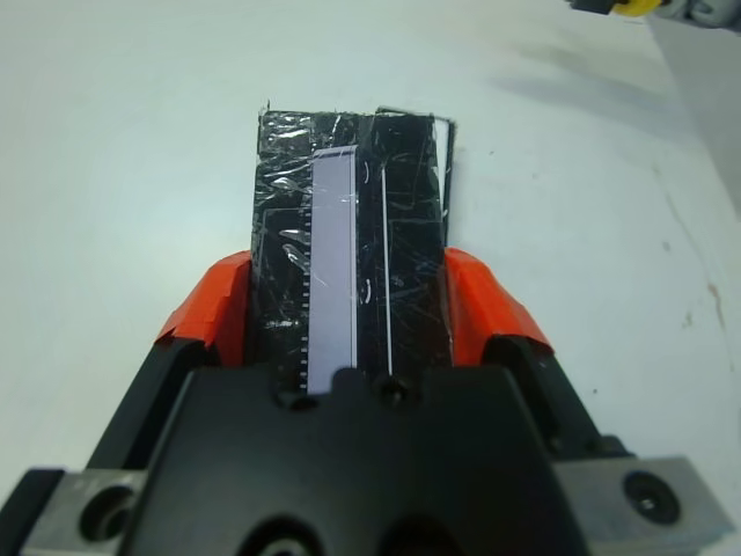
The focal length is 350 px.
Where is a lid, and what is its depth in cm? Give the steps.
Location: (349, 232)
Endpoints: (253, 250), (443, 251)
Size in the image = sqrt((443 - 253)**2 + (251 - 250)**2) = 190 px
Physical size ~ 6.1 cm
Depth = focal length * physical size / size in the image = 350 * 6.1 / 190 = 11.2 cm
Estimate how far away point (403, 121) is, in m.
0.12
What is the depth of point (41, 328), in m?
0.16
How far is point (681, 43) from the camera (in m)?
0.34
